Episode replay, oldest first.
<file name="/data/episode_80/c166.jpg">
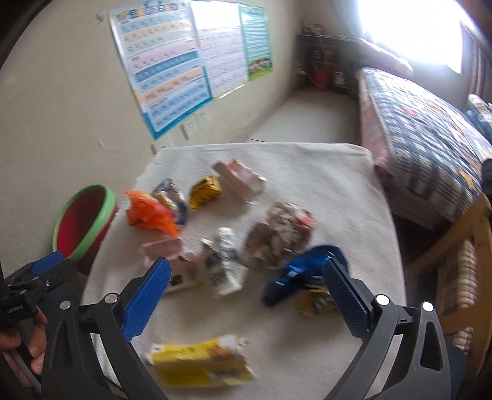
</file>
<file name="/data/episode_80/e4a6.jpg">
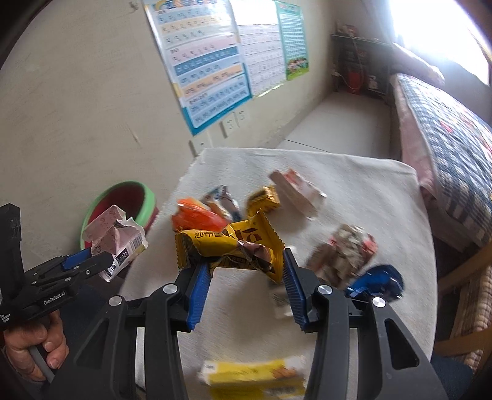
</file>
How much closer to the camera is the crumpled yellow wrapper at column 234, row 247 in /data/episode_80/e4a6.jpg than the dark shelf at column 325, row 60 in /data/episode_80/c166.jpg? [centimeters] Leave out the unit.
147.9
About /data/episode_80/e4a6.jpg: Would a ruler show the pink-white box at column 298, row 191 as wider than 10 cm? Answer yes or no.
No
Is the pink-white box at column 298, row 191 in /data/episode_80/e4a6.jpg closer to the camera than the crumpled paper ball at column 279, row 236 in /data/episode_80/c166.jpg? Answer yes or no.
No
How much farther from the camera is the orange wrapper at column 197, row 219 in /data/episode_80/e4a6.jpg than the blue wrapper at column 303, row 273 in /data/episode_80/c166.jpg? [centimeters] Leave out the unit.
8.2
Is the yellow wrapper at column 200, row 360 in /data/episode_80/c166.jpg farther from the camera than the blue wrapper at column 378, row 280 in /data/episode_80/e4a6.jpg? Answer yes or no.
No
